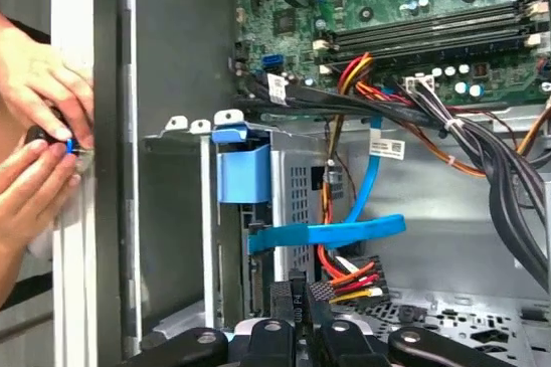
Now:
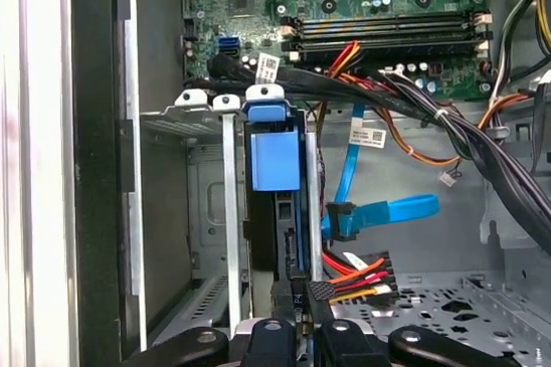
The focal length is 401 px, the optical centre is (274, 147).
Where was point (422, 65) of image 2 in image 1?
[463, 68]
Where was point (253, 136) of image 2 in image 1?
[220, 155]
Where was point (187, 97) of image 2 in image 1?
[174, 122]
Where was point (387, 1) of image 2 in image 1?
[424, 2]
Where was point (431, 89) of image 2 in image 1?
[475, 94]
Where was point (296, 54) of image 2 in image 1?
[324, 68]
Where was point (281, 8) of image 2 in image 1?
[319, 22]
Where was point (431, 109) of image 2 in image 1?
[442, 119]
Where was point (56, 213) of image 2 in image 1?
hidden
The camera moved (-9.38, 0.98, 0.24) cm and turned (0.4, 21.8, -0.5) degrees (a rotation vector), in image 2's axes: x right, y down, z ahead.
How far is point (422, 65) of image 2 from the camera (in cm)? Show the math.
In image 1: (463, 68)
Lens distortion: small
Without the rotation = (463, 68) rotated by (-0.4, -21.8, 0.5) degrees = (299, 79)
Disparity in x = 299 - 422 = -123 px
Pixels from centre = 299 - 274 = 25 px
Depth = (focal length * move right - pixels from centre * move ahead) / disparity = (401 * (-9.38) - 25 * 0.24) / (-123) = (-3761.38 - 6) / (-123) = -3767.38 / (-123) = 30.6 cm
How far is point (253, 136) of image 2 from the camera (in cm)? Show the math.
In image 1: (220, 155)
Lens distortion: small
Without the rotation = (220, 155) rotated by (-0.4, -21.8, 0.5) degrees = (47, 158)
Disparity in x = 47 - 253 = -206 px
Pixels from centre = 47 - 274 = -227 px
Depth = (focal length * move right - pixels from centre * move ahead) / disparity = (401 * (-9.38) - (-227) * 0.24) / (-206) = (-3761.38 - (-54.48)) / (-206) = -3706.9 / (-206) = 18.0 cm
